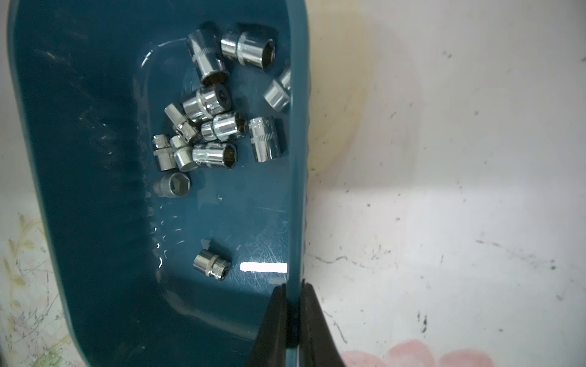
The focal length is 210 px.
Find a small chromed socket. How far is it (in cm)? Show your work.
Location: (245, 47)
Opposite edges: (220, 41), (274, 57)
Span in the image = √((274 − 220)² + (57 − 41)²) = 56 px
True span ≈ 3.3 cm
Depth = focal length × true span / span in the image = 210 × 3.3 / 56 = 12.4 cm
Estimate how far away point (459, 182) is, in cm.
11.9
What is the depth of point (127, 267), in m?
0.17
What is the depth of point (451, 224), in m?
0.12
